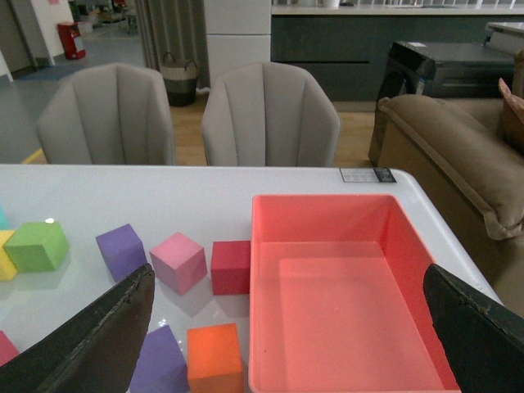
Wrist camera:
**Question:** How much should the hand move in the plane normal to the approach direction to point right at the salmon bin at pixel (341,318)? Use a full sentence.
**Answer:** It's 11.0 cm right and 33.0 cm down in the gripper's frame.

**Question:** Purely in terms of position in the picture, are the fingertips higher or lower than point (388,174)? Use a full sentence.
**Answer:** In the picture, the fingertips appear lower than point (388,174).

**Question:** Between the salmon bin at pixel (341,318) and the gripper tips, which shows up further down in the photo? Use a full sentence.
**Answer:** In the photo, the salmon bin at pixel (341,318) appears further down.

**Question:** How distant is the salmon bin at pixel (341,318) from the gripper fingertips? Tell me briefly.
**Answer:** It measures 43.3 cm.

